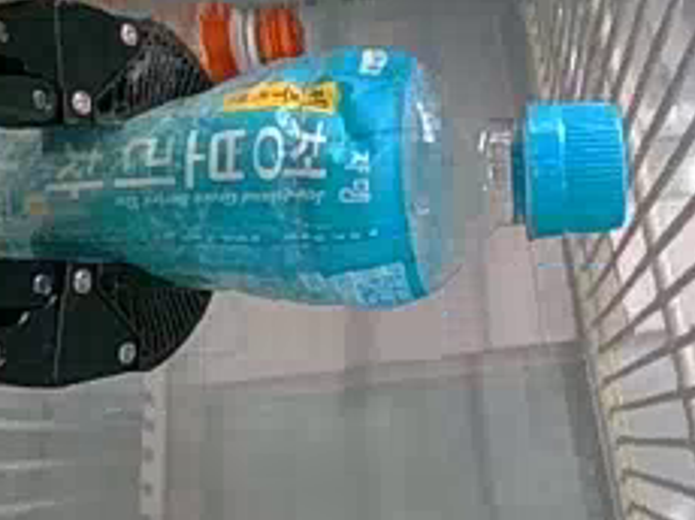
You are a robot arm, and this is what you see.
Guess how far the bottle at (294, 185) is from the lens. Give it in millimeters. About 125 mm
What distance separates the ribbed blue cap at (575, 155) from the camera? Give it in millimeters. About 138 mm
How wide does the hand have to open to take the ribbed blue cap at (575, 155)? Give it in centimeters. About 2.0 cm
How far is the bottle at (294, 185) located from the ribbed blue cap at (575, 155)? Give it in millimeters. About 58 mm
